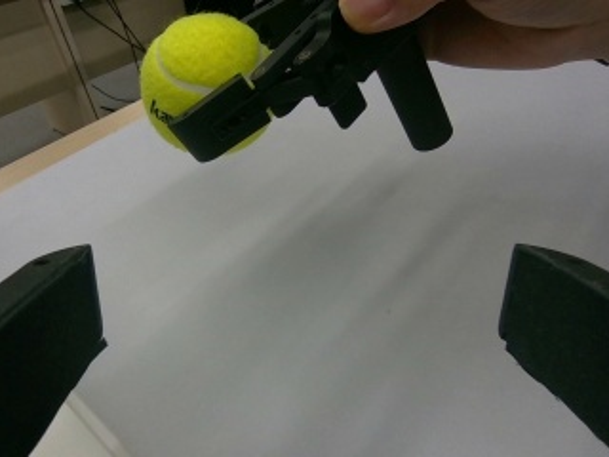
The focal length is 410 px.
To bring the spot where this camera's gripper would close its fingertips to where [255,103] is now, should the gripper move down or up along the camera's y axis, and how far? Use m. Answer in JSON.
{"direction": "up", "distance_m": 0.057}

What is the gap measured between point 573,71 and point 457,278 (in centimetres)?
37.0

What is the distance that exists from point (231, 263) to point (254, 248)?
0.020 metres

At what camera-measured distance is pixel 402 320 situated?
238 millimetres

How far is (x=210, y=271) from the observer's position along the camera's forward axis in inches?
10.72

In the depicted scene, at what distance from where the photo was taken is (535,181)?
33.2 cm

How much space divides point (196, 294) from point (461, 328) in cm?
15.6

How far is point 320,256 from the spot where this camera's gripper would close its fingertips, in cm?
16.7

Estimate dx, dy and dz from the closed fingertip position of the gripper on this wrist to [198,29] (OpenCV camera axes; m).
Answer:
(-0.045, -0.092, 0.060)

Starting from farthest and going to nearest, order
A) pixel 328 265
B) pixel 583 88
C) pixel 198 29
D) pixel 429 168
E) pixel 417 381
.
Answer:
pixel 583 88
pixel 429 168
pixel 328 265
pixel 417 381
pixel 198 29

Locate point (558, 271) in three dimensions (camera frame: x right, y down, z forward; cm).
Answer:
(4.6, 0.8, 8.0)

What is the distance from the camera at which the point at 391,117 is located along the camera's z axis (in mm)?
426

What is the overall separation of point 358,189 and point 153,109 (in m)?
0.191

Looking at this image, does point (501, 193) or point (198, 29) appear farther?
point (501, 193)

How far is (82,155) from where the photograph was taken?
0.407 meters

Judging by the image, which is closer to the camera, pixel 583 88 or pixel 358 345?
pixel 358 345

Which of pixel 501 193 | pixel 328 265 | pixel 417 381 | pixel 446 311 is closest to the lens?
pixel 417 381

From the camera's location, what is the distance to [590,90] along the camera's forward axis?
449mm

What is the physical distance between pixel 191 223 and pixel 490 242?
0.211 metres

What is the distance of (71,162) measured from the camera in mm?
397

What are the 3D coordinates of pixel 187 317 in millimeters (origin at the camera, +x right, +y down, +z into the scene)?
(-71, 54, 245)

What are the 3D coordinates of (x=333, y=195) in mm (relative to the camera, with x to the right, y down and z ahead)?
(22, -26, 330)

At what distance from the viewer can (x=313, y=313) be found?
0.244 meters

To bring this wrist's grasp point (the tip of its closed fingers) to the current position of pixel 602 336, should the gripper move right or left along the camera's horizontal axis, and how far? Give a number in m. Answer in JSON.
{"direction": "right", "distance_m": 0.049}

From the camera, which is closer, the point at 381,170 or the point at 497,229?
the point at 497,229

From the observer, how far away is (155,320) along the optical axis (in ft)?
0.798

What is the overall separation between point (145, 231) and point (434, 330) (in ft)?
0.702
